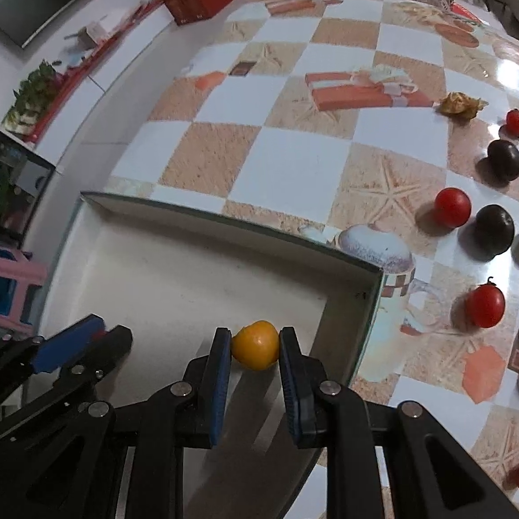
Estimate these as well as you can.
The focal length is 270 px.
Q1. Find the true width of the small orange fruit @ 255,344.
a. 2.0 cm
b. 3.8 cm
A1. a

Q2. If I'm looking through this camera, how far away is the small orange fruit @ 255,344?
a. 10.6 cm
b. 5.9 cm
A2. a

